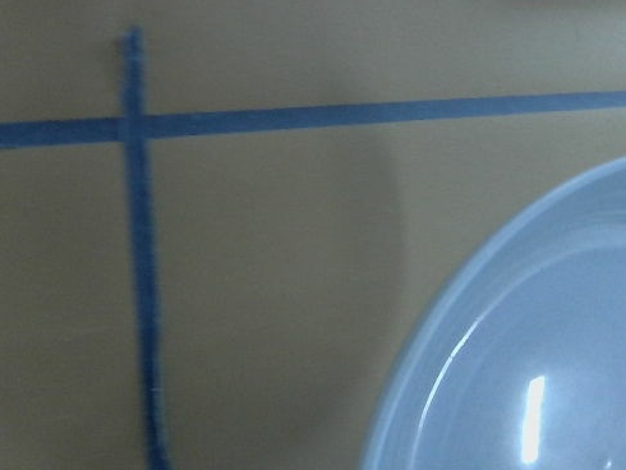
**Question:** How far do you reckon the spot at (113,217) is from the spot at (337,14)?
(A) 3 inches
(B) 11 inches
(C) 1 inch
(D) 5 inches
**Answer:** (D)

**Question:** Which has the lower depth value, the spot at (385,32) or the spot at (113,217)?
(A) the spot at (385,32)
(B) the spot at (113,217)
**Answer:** (B)

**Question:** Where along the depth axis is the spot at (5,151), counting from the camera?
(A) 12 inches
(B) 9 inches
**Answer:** (B)

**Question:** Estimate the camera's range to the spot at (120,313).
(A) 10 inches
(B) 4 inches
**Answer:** (A)

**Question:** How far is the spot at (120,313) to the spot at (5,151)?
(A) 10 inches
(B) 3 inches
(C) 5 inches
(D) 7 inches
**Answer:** (B)

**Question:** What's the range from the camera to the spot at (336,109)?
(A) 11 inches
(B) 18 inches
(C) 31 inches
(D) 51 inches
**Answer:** (A)

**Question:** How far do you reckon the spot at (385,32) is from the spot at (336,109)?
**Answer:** 2 inches

